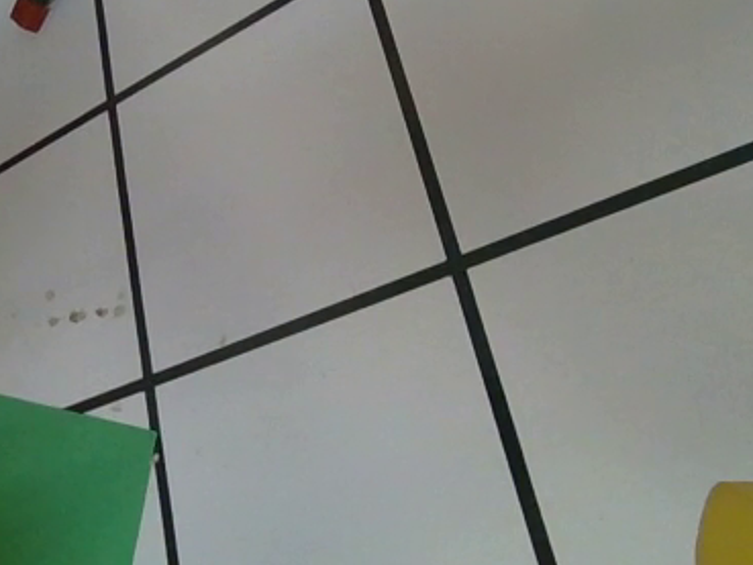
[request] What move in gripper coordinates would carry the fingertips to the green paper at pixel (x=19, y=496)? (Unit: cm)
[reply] Shift 8.6 cm to the left, 11.8 cm down and 12.5 cm forward.
